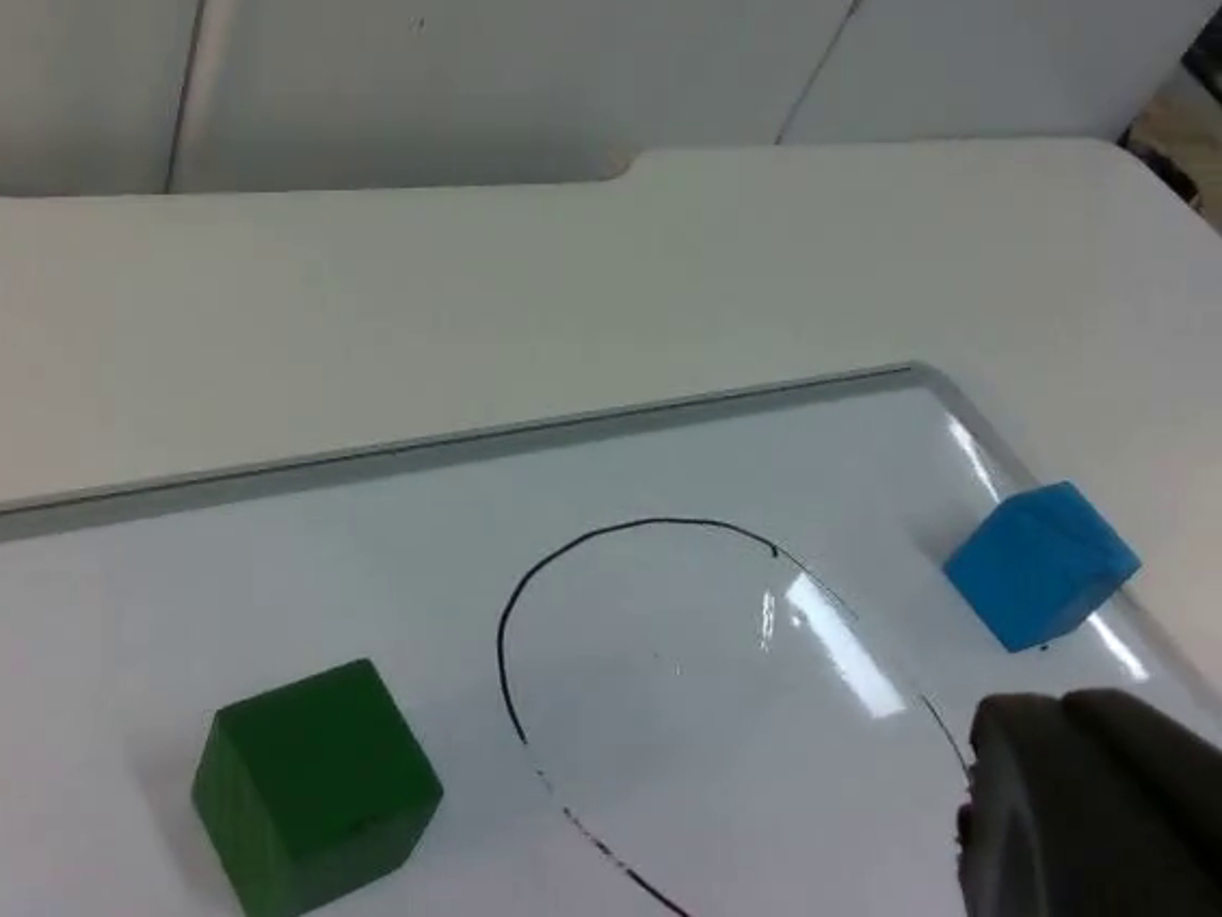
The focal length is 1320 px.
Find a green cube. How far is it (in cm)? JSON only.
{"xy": [316, 786], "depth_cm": 36.6}
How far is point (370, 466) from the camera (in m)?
0.535
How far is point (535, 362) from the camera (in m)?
0.619
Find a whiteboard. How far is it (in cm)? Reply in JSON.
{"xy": [729, 723], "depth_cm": 50.5}
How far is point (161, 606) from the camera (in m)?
0.456
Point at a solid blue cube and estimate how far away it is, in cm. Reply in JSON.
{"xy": [1045, 559], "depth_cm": 57.1}
